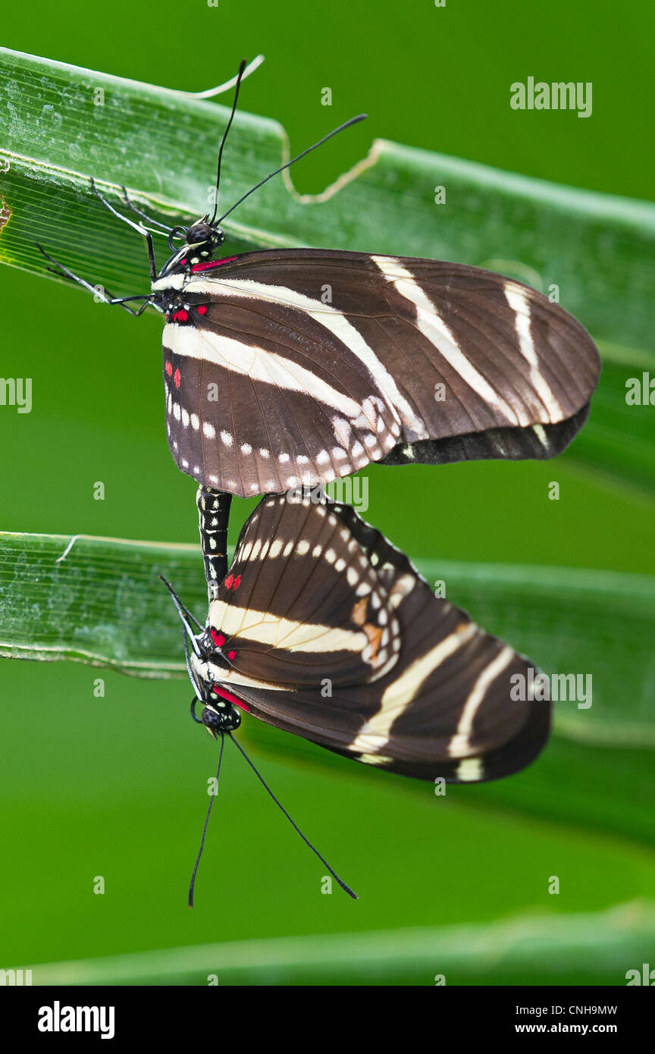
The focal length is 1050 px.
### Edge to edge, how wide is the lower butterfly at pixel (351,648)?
Something like 3.6 cm.

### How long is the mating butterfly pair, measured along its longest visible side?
I'd put the mating butterfly pair at 7.5 cm.

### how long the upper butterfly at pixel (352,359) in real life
Roughly 5.3 cm at its longest.

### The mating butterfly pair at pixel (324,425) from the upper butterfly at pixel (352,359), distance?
Roughly 0.7 cm.

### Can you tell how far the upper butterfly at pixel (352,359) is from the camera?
Estimated at 10.0 cm.

